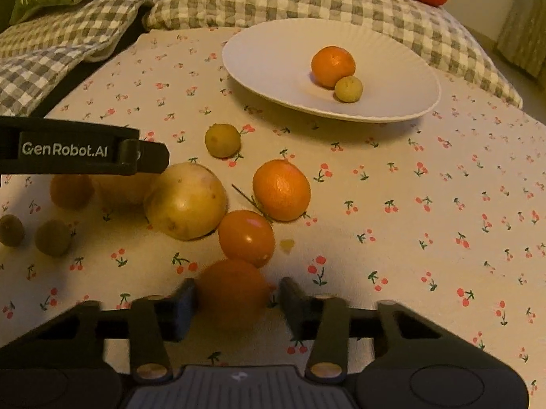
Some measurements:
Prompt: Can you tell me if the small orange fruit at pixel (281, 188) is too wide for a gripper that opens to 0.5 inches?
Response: yes

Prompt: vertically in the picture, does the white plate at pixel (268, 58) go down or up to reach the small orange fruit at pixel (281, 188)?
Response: down

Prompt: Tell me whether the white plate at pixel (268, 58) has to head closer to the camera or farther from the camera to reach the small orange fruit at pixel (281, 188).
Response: closer

